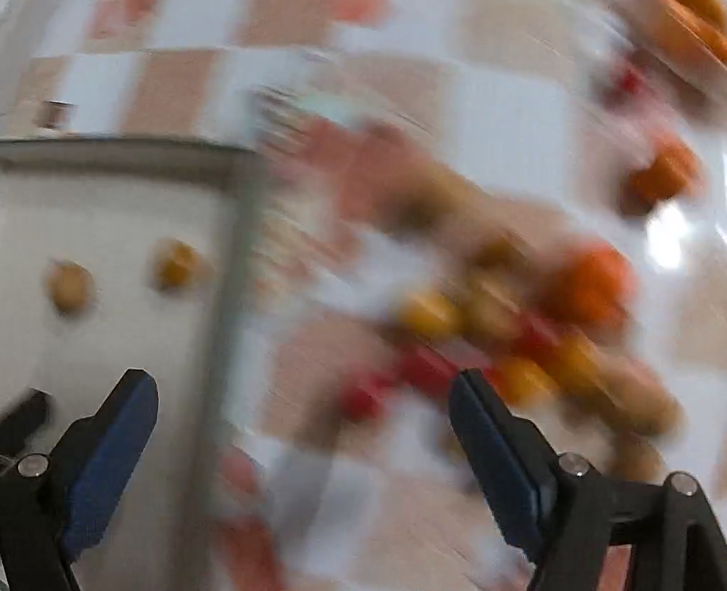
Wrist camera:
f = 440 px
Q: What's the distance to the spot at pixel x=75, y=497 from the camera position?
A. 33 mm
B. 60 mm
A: B
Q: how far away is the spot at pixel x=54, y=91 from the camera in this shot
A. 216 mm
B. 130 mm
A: A
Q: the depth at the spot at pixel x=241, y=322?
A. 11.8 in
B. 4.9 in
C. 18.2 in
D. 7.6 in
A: D
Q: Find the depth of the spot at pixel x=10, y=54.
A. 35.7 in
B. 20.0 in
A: A
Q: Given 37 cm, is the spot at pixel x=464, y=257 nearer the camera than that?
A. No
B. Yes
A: B
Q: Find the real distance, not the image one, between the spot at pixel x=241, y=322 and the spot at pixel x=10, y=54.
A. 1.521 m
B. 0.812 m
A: A
